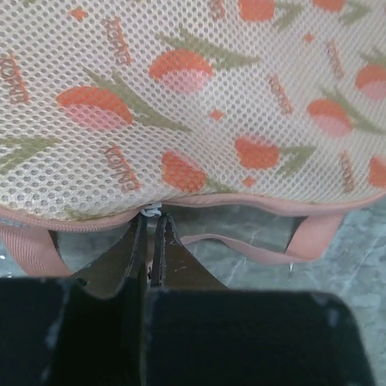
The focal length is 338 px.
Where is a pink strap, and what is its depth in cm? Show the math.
Position in the image: (24, 250)
Edges: (16, 260), (51, 238)
Apparent size = √((51 − 16)² + (260 − 238)²) = 41 px
Physical size ≈ 1.9 cm
Distance = focal length × physical size ÷ apparent size = 338 × 1.9 ÷ 41 = 15.7 cm
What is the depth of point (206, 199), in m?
0.15
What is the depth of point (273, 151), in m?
0.16
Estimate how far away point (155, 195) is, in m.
0.14
